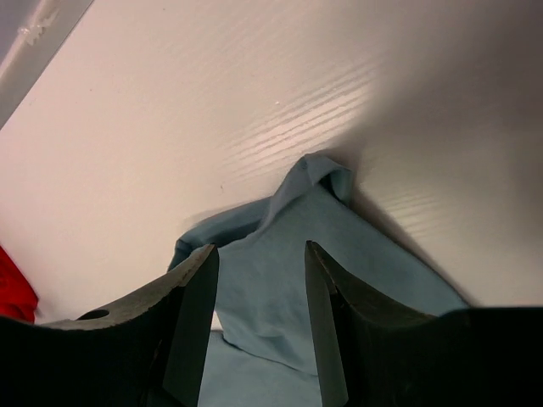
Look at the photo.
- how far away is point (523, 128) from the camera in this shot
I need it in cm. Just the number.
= 14.6
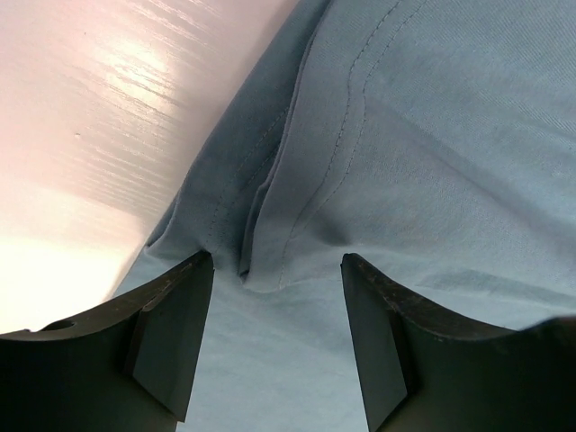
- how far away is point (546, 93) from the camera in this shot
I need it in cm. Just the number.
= 12.6
